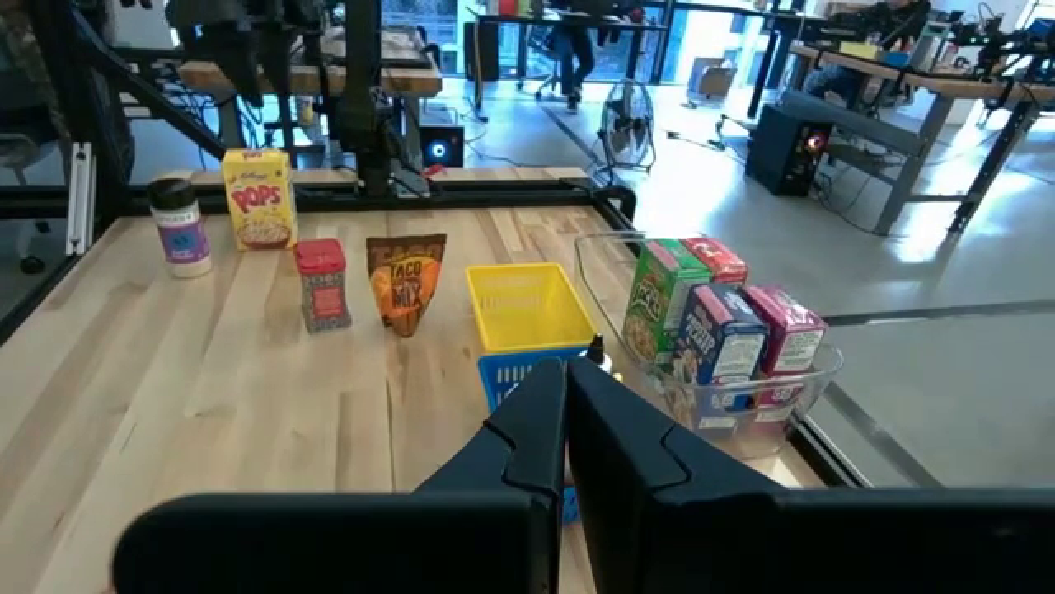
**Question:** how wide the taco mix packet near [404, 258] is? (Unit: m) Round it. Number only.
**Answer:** 0.07

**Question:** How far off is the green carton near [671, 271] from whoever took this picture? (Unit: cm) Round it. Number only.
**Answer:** 50

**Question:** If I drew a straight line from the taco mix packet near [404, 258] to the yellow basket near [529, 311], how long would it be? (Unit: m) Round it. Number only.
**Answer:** 0.16

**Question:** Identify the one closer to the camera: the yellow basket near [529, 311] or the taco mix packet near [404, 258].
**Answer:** taco mix packet

